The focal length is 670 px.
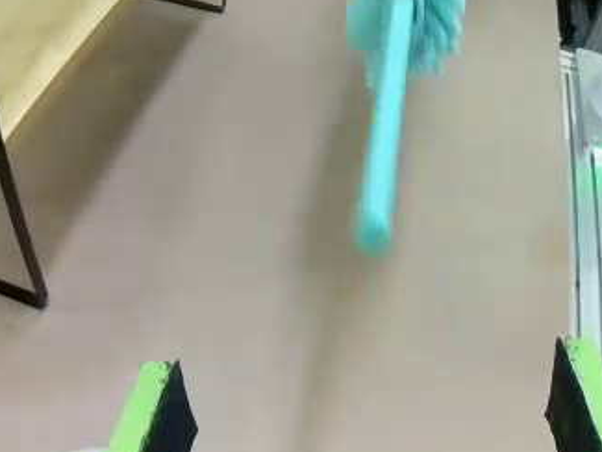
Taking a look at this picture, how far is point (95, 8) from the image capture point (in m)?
0.44

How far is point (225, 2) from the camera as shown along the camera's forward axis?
0.71 m

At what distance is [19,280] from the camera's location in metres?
0.48

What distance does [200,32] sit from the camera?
0.69 meters

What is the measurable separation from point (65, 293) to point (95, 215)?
0.247 ft

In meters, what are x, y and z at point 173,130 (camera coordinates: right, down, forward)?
(-0.116, -0.085, 0.596)

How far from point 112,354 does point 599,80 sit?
789 millimetres

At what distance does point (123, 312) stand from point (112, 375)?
51 millimetres

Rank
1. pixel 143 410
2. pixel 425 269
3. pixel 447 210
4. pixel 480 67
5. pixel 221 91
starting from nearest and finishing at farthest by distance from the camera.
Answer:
pixel 143 410
pixel 425 269
pixel 447 210
pixel 221 91
pixel 480 67

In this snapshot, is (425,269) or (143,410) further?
(425,269)

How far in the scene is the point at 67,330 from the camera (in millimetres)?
463

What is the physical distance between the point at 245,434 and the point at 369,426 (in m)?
0.09

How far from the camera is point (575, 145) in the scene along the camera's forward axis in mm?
878

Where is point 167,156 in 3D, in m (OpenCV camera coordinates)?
(-0.116, -0.059, 0.577)

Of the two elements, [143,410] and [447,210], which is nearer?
[143,410]

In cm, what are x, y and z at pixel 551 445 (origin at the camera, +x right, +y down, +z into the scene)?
(18.1, 16.4, 45.3)

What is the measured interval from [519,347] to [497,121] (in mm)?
259

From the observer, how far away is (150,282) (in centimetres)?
49.7

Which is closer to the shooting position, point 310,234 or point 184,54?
point 310,234

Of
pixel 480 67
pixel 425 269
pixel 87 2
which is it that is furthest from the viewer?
pixel 480 67

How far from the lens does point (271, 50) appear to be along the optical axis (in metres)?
0.68

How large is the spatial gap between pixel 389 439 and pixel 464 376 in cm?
7.8

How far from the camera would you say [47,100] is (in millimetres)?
393
